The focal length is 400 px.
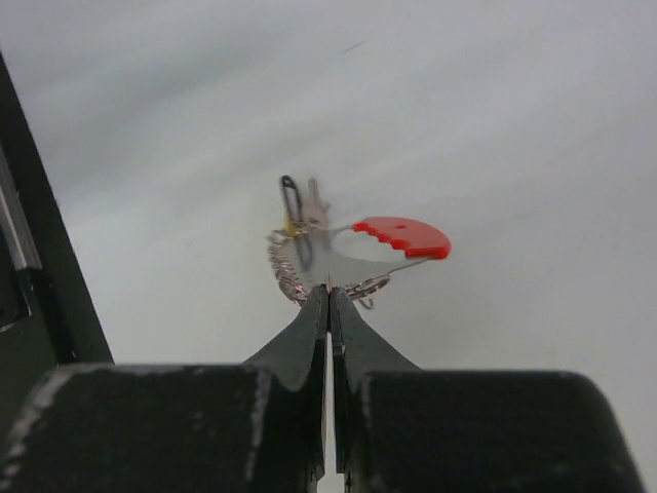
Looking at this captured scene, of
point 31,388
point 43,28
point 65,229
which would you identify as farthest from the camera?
point 43,28

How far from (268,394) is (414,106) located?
383 millimetres

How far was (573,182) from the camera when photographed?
367 mm

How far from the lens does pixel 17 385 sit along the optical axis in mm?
326

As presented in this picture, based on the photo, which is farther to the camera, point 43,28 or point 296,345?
point 43,28

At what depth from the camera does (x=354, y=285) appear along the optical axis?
348mm

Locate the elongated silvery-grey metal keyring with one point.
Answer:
[326, 259]

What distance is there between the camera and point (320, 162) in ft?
1.21

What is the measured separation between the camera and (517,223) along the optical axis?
0.36 m

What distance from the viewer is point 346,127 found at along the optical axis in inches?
14.82

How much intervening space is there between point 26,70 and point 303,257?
1.080 feet

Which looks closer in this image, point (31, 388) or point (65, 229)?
point (31, 388)

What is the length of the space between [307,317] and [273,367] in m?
0.03

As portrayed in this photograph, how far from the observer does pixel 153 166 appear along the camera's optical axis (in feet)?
1.20

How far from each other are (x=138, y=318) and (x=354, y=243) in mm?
197

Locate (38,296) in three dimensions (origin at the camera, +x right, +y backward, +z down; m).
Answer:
(-0.254, -0.343, 0.041)

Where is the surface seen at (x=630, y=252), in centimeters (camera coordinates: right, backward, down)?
(26.5, -35.4, 0.3)

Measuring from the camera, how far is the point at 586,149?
14.65 inches
